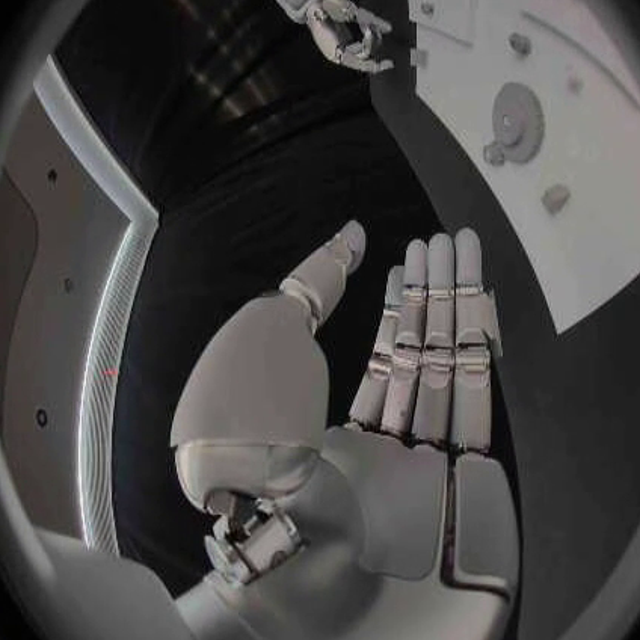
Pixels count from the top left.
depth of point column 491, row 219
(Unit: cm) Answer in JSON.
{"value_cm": 19.3}

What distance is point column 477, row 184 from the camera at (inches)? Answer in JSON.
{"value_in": 7.9}

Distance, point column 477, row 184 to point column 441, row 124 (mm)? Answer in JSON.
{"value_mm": 112}

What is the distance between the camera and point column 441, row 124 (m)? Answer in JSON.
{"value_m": 0.233}

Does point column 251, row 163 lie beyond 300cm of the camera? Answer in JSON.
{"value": false}

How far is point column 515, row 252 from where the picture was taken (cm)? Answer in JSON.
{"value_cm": 16.4}

